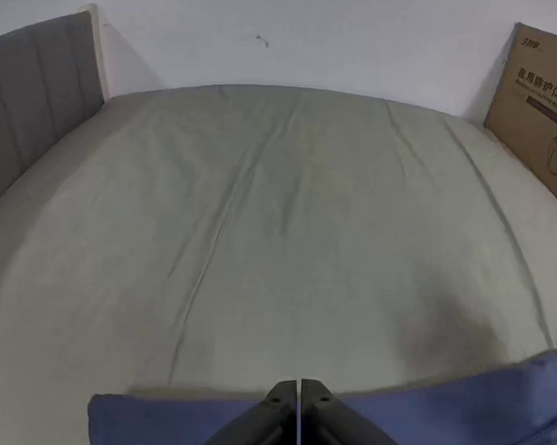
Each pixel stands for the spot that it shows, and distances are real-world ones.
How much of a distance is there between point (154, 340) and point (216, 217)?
7.46 inches

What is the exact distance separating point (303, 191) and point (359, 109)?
503mm

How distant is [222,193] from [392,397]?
0.353 m

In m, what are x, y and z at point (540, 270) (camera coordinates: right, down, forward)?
(0.448, 0.065, 0.349)

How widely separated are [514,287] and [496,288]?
0.139 feet

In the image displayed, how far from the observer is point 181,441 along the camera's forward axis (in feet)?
0.557

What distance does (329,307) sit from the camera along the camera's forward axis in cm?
29.2

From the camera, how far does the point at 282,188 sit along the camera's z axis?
451 millimetres

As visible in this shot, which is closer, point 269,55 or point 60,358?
point 60,358

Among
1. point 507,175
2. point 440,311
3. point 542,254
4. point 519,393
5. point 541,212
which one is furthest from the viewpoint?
point 507,175

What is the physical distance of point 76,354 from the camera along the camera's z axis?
0.229 m

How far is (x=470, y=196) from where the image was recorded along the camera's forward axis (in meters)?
0.494

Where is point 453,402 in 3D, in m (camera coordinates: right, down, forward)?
(0.162, 0.162, 0.194)

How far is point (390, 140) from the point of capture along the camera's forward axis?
2.108 feet

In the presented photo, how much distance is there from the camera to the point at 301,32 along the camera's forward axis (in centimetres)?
83.2

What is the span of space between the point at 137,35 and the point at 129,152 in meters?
0.602

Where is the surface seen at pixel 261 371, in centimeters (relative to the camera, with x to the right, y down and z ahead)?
(-1.7, 13.4, 23.6)

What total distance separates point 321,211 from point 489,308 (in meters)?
0.271

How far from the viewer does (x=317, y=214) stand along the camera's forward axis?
408 millimetres

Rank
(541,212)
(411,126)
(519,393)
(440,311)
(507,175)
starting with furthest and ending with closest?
(411,126) > (507,175) > (541,212) > (440,311) > (519,393)

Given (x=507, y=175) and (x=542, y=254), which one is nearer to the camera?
(x=542, y=254)

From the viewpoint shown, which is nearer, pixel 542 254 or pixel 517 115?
pixel 542 254

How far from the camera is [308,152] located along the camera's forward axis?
55.4 cm
